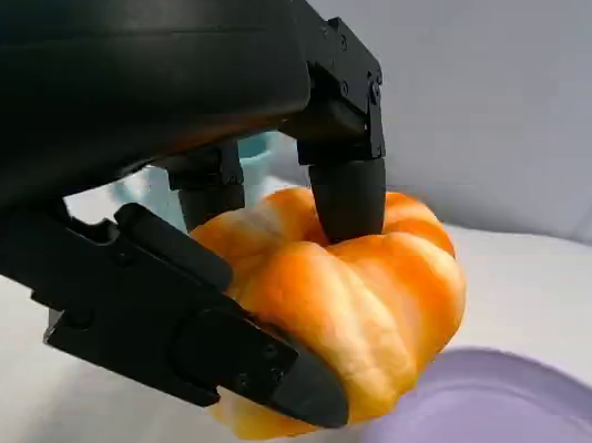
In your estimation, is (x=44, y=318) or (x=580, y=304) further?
(x=580, y=304)

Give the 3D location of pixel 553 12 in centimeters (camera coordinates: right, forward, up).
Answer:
(21.3, 34.8, 17.4)

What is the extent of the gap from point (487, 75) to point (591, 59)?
8.4 cm

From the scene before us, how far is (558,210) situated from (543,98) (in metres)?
0.13

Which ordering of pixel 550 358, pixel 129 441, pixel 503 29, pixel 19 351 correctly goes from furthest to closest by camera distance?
1. pixel 503 29
2. pixel 550 358
3. pixel 19 351
4. pixel 129 441

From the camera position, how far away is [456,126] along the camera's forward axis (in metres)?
0.42

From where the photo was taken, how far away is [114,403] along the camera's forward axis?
0.718 feet

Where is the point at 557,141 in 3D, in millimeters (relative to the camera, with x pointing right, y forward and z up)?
(249, 402, 77)

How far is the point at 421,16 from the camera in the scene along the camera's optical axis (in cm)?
37.3

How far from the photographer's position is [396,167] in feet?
1.51

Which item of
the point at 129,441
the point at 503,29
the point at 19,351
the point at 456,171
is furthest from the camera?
the point at 456,171

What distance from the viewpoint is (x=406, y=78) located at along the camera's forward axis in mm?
405

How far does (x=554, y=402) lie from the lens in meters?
0.25

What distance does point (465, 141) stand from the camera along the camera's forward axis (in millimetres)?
424

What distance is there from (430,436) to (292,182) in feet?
0.94

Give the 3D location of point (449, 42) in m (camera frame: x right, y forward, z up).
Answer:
(0.136, 0.379, 0.159)

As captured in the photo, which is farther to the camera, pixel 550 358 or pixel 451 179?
pixel 451 179

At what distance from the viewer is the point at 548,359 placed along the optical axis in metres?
0.30

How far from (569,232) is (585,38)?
201 mm

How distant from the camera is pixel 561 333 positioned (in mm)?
329

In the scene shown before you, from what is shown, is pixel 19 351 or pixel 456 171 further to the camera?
pixel 456 171

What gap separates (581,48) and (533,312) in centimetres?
22.9

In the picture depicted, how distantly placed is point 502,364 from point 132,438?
0.21 m
